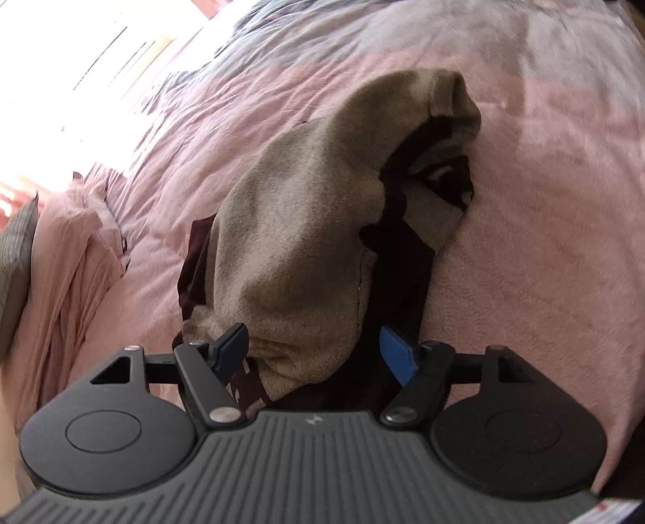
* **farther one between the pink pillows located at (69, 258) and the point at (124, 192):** point at (124, 192)
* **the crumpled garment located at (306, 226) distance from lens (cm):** 17.6
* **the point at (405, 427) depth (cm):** 5.6
